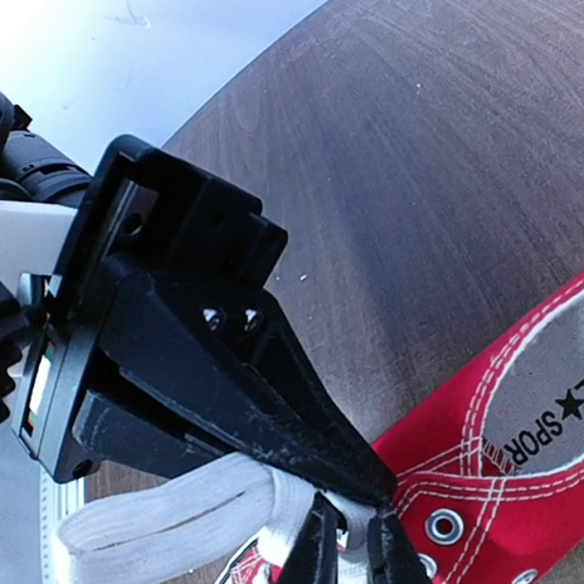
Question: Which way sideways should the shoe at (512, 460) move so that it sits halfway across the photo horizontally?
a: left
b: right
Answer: a

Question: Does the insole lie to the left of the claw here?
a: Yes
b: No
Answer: b

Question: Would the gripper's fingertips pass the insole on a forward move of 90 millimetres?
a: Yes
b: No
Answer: a

